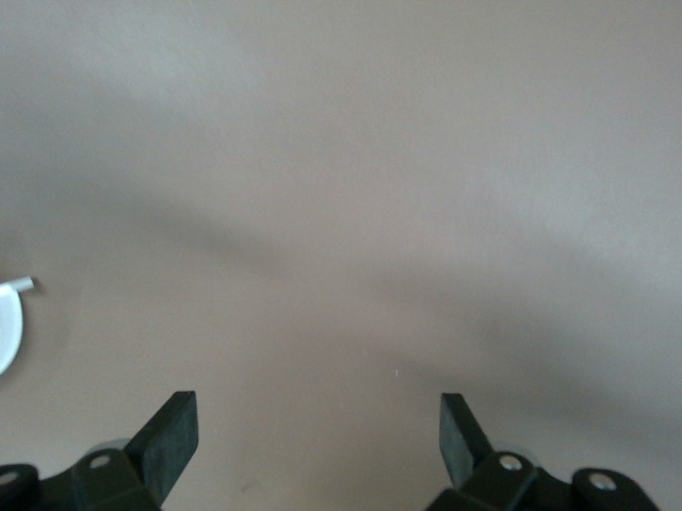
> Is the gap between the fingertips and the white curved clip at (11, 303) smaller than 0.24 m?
No.
